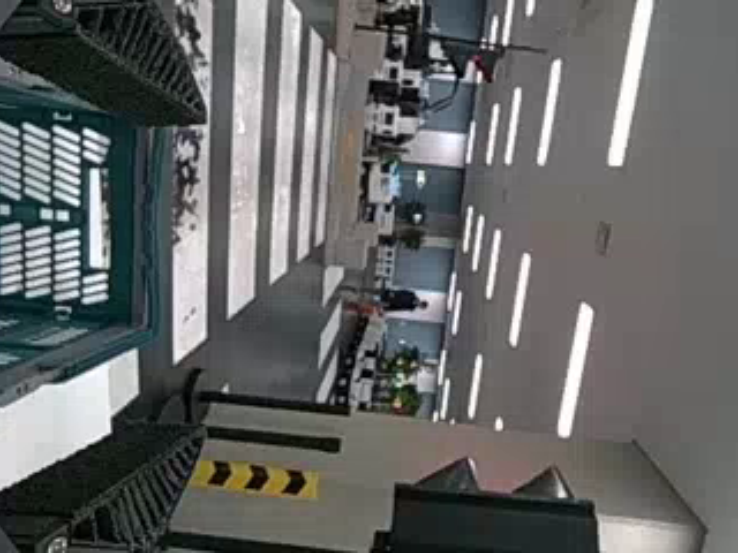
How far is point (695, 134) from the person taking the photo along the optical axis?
2799mm

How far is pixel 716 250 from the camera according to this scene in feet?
8.14

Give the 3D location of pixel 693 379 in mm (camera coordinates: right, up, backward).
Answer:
(1724, -547, -2557)

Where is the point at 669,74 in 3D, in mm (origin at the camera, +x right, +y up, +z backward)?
(1985, 1333, -3165)

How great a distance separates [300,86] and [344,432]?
3.04 m

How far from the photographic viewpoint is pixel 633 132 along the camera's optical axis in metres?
3.65

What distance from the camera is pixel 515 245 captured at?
7.35 meters

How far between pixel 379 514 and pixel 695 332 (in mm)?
1921

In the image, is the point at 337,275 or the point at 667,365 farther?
the point at 337,275

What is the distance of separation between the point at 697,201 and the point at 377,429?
2292 millimetres

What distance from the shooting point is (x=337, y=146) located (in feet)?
21.85

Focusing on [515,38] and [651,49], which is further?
[515,38]

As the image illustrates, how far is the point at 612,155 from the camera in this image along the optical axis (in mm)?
3944

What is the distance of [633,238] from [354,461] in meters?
2.46

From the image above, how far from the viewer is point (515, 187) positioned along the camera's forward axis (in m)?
7.82

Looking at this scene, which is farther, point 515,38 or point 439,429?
point 515,38

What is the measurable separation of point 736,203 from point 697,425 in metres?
1.14

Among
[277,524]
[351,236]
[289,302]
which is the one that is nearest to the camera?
[277,524]

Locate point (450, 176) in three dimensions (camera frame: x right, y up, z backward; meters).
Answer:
(2.023, 2.466, -12.181)

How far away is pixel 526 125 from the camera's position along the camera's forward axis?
7.32m

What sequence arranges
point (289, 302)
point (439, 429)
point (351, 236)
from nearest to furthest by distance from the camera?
point (439, 429)
point (289, 302)
point (351, 236)

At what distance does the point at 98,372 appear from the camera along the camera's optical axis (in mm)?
652

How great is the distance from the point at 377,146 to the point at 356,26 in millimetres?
3733
